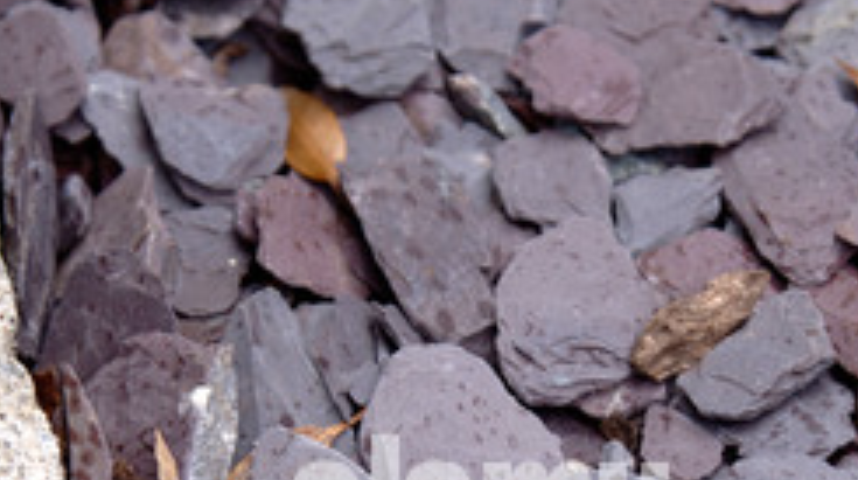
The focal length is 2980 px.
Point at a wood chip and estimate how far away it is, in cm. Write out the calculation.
Pixel: (698, 324)
Opposite edges: (635, 369), (765, 275)
Size in pixels = √((765 - 635)² + (369 - 275)²) = 160 px
Actual size ≈ 4.5 cm
Depth = focal length · actual size / size in pixels = 2980 · 4.5 / 160 = 83.8 cm
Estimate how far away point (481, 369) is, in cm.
84.0
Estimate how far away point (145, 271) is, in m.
0.86
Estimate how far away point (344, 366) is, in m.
0.86
